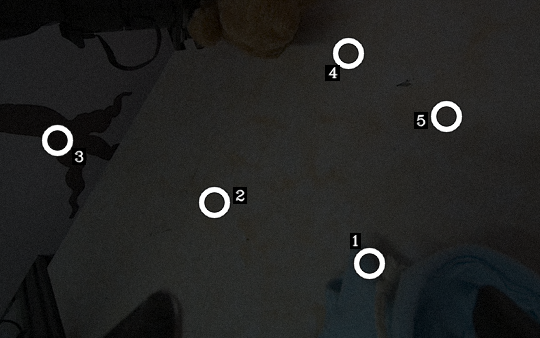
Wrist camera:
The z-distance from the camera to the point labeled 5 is 9 inches.
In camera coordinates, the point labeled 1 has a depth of 8 inches.
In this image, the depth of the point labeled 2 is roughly 15 inches.
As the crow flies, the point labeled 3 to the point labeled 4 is 23 inches.
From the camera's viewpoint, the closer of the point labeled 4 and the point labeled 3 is the point labeled 4.
